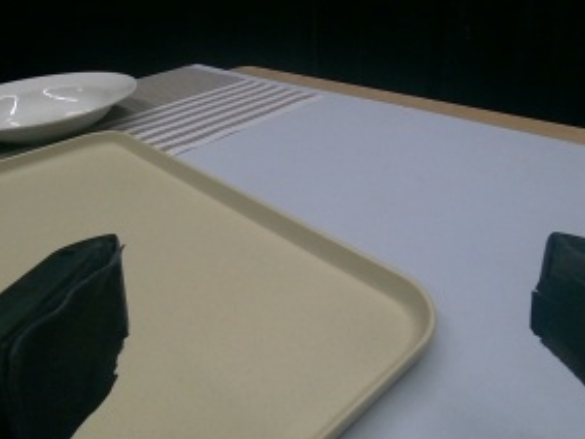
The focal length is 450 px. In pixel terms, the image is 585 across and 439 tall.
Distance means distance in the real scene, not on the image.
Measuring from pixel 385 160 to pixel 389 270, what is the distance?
0.576ft

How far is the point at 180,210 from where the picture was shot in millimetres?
318

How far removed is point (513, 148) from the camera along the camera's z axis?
394 mm

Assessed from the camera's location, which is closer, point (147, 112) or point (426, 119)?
point (426, 119)

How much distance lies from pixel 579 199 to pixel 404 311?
0.604 feet

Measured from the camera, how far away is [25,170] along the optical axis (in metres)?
0.392

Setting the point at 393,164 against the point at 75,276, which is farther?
the point at 393,164

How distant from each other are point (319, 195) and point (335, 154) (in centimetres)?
7.7

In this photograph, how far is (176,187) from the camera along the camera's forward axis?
35.0cm

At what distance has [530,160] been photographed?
371 mm

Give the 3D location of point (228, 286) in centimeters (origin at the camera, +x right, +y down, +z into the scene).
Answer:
(-3.5, 3.7, 24.6)

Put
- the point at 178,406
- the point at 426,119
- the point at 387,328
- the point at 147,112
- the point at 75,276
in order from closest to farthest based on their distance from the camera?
the point at 75,276 → the point at 178,406 → the point at 387,328 → the point at 426,119 → the point at 147,112

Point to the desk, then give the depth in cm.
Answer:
[472,212], 30.6 cm

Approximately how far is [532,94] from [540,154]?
1.169 m

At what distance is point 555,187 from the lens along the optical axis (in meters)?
0.331

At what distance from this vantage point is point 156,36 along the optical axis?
2.595ft

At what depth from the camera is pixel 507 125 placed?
1.483 feet

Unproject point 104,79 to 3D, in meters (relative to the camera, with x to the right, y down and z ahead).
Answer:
(-0.231, -0.171, 0.548)
